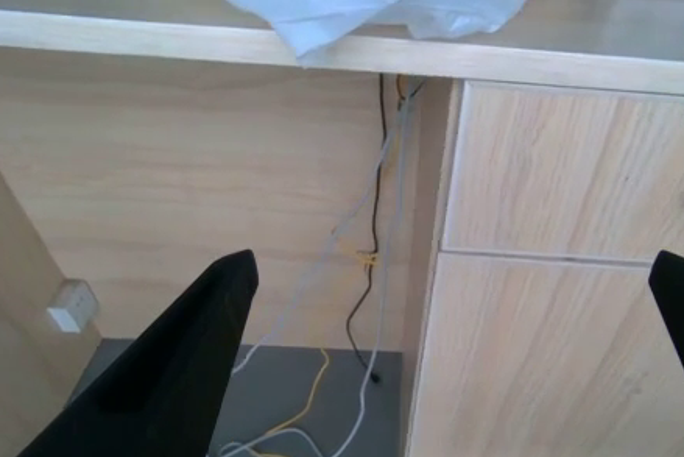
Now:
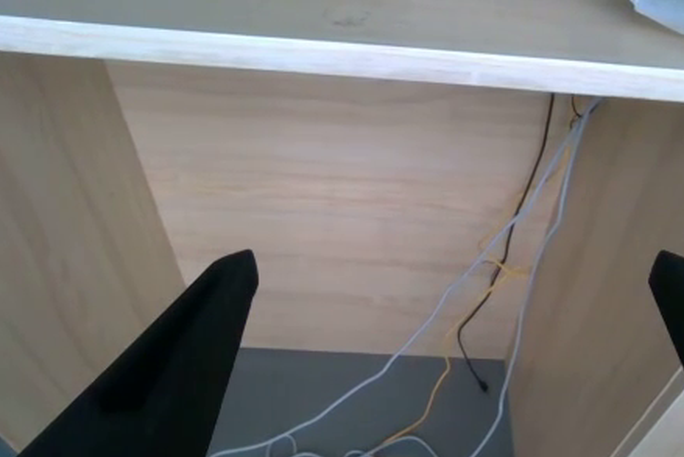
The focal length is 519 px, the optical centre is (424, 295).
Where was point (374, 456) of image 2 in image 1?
[253, 448]
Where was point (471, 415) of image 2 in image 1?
[357, 408]
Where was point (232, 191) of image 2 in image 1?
[87, 179]
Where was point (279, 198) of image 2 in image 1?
[136, 187]
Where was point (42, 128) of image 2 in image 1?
out of view
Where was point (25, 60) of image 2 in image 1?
out of view
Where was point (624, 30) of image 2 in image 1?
out of view
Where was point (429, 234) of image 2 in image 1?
[294, 223]
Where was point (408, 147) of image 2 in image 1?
[251, 133]
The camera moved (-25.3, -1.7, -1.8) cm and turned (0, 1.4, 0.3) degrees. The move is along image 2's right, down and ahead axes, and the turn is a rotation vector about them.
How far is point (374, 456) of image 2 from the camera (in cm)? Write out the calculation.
Match in image 1: (253, 448)
Lens distortion: small
Corrected for the turn = (253, 448) rotated by (0, -1.4, -0.3) degrees = (240, 450)
Parallax in x = 240 - 374 = -134 px
Pixels from centre = 240 - 424 = -184 px
Depth = (focal length * move right - pixels from centre * move ahead) / parallax = (519 * (-25.3) - (-184) * (-1.8)) / (-134) = (-13130.7 - 331.2) / (-134) = -13461.9 / (-134) = 100.5 cm
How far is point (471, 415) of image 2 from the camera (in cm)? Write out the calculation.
Match in image 1: (357, 408)
Lens distortion: small
Corrected for the turn = (357, 408) rotated by (0, -1.4, -0.3) degrees = (345, 409)
Parallax in x = 345 - 471 = -126 px
Pixels from centre = 345 - 424 = -79 px
Depth = (focal length * move right - pixels from centre * move ahead) / parallax = (519 * (-25.3) - (-79) * (-1.8)) / (-126) = (-13130.7 - 142.2) / (-126) = -13272.9 / (-126) = 105.3 cm
